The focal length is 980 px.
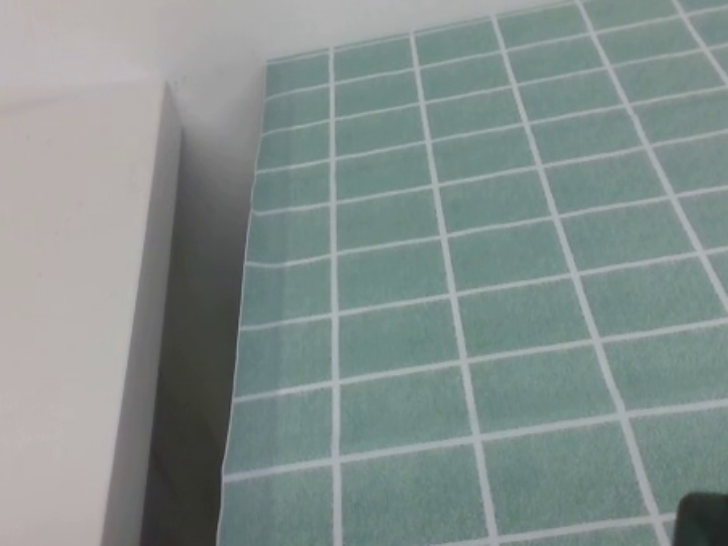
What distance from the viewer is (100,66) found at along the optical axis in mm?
581

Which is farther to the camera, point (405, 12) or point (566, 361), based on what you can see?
point (405, 12)

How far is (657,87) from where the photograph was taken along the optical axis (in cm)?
49.7

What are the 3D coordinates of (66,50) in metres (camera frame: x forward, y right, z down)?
(0.574, -0.170, -0.127)

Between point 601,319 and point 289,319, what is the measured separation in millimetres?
128

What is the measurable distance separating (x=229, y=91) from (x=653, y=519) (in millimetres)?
392

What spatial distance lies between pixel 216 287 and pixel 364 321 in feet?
0.911

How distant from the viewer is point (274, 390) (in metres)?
0.380

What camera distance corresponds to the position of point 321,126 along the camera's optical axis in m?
0.536

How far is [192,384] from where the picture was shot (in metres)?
0.677

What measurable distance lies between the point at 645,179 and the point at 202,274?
1.055ft

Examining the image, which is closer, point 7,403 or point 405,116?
point 7,403

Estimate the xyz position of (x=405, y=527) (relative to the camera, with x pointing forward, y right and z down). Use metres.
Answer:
(0.313, 0.013, 0.082)

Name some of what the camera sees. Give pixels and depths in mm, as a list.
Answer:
- white block (2, 403): 379 mm

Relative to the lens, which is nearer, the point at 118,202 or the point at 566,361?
the point at 566,361

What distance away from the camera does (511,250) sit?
41.8cm

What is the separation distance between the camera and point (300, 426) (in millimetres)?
361

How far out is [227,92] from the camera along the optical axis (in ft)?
1.962
